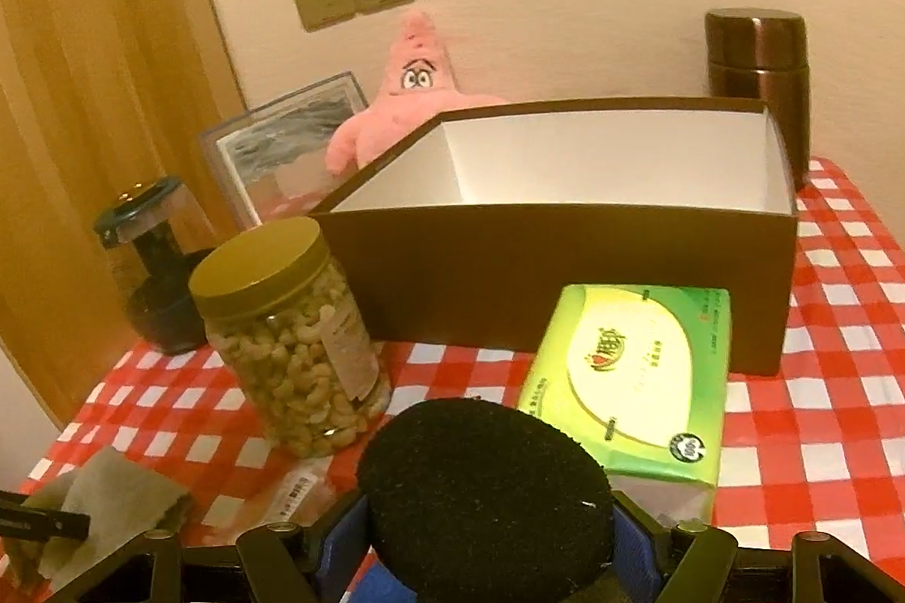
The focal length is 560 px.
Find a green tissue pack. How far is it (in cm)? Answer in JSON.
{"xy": [630, 381], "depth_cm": 24.7}
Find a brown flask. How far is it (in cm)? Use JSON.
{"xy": [757, 75], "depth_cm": 45.4}
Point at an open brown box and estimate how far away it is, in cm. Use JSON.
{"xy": [563, 239], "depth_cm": 32.9}
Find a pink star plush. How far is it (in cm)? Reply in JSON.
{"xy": [413, 90], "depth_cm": 59.0}
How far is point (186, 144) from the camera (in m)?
0.63
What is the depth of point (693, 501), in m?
0.21
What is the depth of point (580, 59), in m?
0.60
